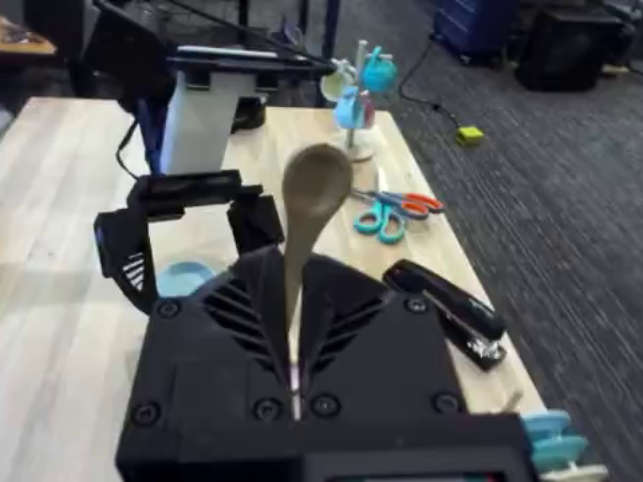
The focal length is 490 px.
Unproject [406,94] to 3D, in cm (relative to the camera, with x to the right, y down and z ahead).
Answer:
(55.7, -97.2, 327.2)

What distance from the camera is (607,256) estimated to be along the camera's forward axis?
223.7cm

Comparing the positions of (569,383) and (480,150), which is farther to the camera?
(480,150)

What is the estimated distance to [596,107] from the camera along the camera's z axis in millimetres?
3486

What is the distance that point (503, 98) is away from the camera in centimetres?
341.2

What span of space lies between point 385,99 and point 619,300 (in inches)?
70.52

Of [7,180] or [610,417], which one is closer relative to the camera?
[7,180]

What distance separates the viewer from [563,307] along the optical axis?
1.96 meters

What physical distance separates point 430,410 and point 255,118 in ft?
3.02

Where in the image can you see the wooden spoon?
[312,188]

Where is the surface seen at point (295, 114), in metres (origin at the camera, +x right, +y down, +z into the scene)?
(-0.058, -0.274, 1.056)

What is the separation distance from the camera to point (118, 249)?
409 millimetres

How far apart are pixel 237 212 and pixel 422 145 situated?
243.3 cm

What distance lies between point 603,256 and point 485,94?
5.309ft

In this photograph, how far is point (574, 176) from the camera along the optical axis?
273.5 cm

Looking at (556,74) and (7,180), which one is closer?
(7,180)

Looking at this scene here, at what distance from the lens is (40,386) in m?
0.51

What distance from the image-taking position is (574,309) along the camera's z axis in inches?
77.07
